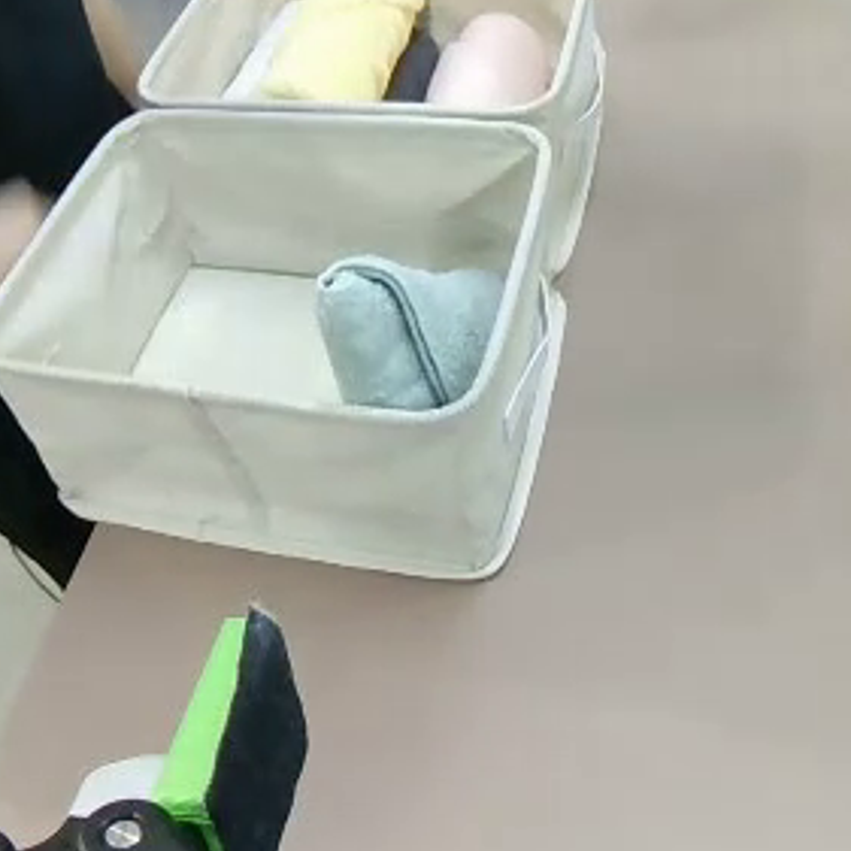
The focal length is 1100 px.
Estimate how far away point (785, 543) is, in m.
0.573
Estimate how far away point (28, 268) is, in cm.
58.5
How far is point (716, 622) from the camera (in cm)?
54.7
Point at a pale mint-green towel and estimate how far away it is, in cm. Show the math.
Position in the image: (407, 331)
Edges: (397, 406), (413, 271)
Span in pixels = √((413 − 397)² + (406 − 271)²) = 136 px
True span ≈ 6.4 cm
Depth = focal length × true span / span in pixels = 1100 × 6.4 / 136 = 51.8 cm
